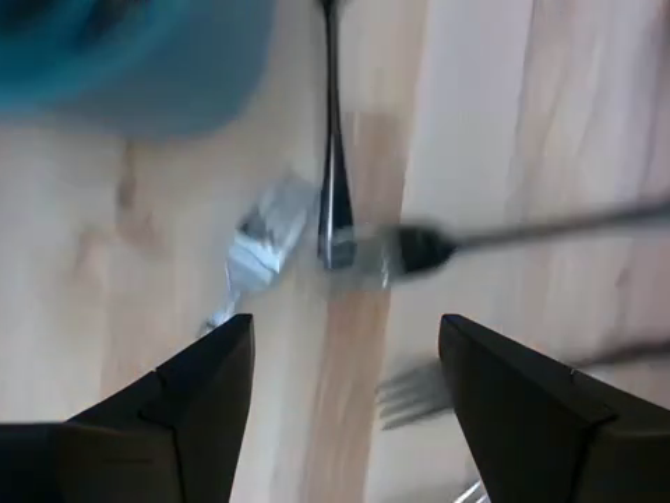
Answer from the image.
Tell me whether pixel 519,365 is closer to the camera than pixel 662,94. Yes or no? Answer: Yes
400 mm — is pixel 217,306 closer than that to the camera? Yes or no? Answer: Yes
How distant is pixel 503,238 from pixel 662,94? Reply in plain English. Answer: Approximately 84 mm.
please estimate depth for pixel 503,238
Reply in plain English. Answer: It's about 193 mm away.
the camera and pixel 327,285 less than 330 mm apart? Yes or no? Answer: Yes
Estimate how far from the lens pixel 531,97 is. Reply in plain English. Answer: Its depth is about 191 mm.
